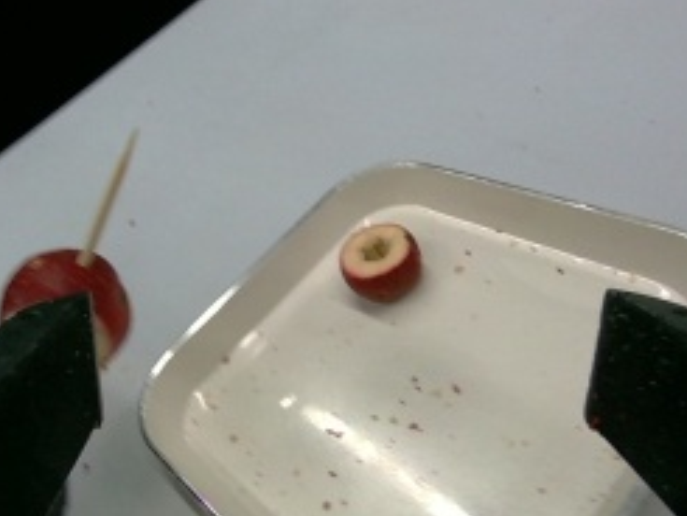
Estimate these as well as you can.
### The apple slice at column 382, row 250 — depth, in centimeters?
22.6 cm

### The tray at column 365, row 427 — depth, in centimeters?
19.4 cm

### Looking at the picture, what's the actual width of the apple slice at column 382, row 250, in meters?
0.028 m

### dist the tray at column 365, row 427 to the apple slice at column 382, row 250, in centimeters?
6.7 cm

